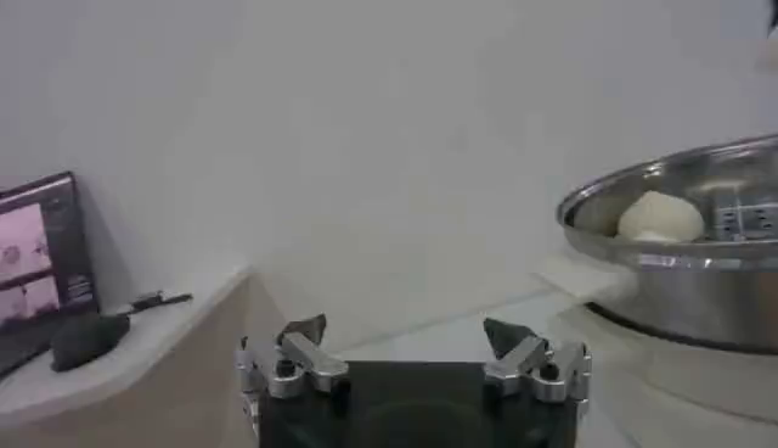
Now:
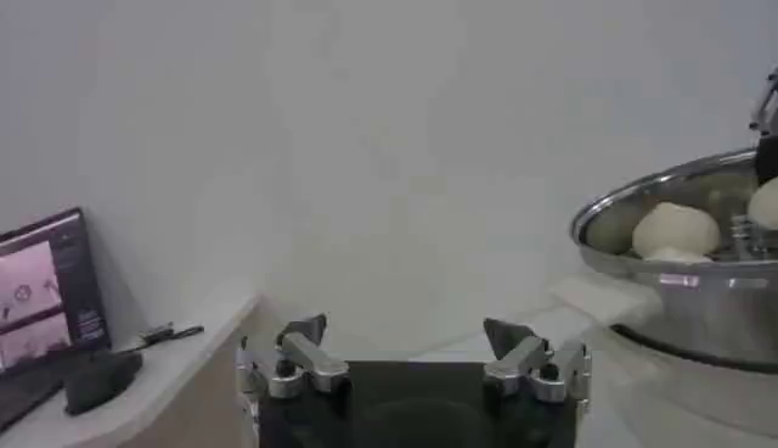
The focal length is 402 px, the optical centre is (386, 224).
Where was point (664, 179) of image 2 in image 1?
[652, 168]
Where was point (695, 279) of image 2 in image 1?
[673, 259]
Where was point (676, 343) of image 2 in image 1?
[649, 323]
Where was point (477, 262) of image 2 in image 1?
[466, 245]
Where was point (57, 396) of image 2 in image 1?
[45, 354]
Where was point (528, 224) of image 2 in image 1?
[519, 210]
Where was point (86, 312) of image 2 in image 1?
[76, 276]
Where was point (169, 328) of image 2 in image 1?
[158, 294]
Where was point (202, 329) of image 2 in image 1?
[191, 296]
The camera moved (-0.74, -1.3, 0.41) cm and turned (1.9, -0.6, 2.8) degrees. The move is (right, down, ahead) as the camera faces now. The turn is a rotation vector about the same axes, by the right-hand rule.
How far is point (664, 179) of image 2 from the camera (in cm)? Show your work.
Same point in image 1: (652, 168)
Lens distortion: small
With the camera's turn undone = (652, 168) rotated by (-1.9, 0.6, -2.8) degrees = (654, 168)
Parallax in y = 168 - 179 = -11 px
Pixels from centre = 168 - 224 = -56 px
Depth = (focal length × move down - pixels from centre × move ahead) / parallax = (402 × (-1.3) - (-56) × 0.41) / (-11) = (-522.6 - (-22.96)) / (-11) = -499.64 / (-11) = 45.4 cm
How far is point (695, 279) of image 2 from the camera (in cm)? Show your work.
Same point in image 1: (673, 259)
Lens distortion: small
With the camera's turn undone = (673, 259) rotated by (-1.9, 0.6, -2.8) degrees = (682, 258)
Parallax in y = 258 - 279 = -21 px
Pixels from centre = 258 - 224 = 34 px
Depth = (focal length × move down - pixels from centre × move ahead) / parallax = (402 × (-1.3) - 34 × 0.41) / (-21) = (-522.6 - 13.94) / (-21) = -536.54 / (-21) = 25.5 cm
